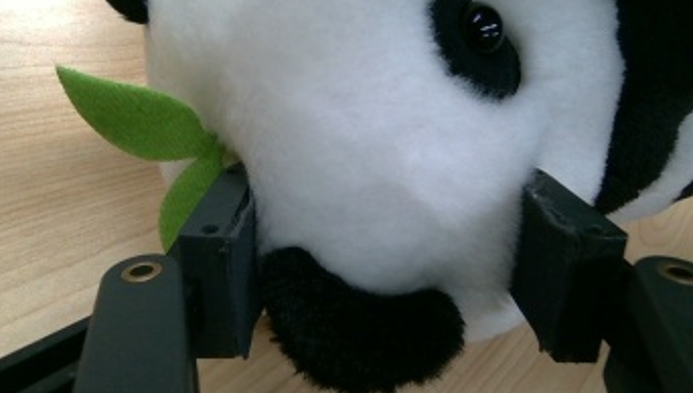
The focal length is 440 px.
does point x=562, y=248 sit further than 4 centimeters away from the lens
yes
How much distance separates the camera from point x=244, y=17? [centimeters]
8.8 centimeters
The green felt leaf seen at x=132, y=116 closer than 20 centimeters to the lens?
yes
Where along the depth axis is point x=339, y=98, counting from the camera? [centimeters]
8.6 centimeters
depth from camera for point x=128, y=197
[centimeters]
14.5 centimeters
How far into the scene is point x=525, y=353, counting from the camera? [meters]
0.176 meters
